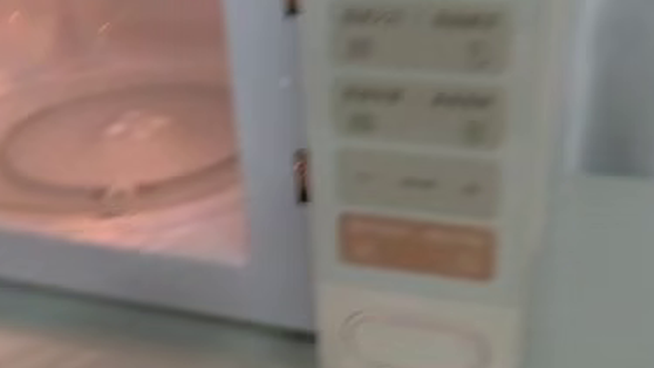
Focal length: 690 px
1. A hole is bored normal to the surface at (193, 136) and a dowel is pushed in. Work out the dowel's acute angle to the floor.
Around 88°
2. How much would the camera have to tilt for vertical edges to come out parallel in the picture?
Around 28°
